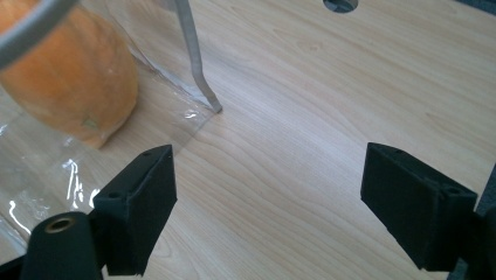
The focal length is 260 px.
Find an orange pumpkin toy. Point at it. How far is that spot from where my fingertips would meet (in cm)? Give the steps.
Where the fingertips would meet: pixel (267, 154), depth ≈ 11.2 cm
Orange pumpkin toy: pixel (71, 81), depth ≈ 22.5 cm
Ahead = object depth - fingertip depth = 22.5 - 11.2 = 11.3 cm
Right of the fingertips ≈ -16.6 cm
Down from the fingertips ≈ -5.9 cm
Distance = √(ahead² + right² + down²) = √(11.3² + (-16.6)² + (-5.9)²) = 20.9 cm
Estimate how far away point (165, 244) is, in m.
0.26
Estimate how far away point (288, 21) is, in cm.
35.6
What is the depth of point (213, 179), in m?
0.28
